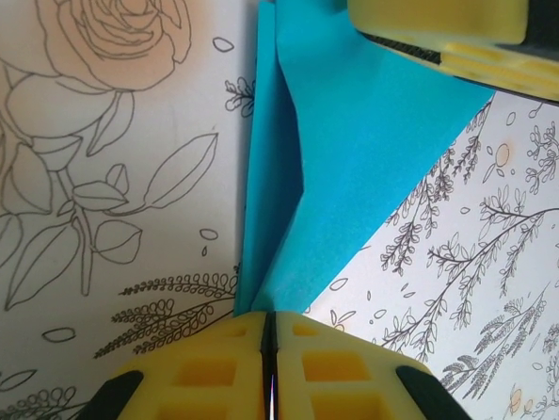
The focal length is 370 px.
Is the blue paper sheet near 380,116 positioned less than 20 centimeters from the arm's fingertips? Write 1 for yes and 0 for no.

1

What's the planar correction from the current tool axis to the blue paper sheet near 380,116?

right: 3.1 centimeters, up: 4.7 centimeters

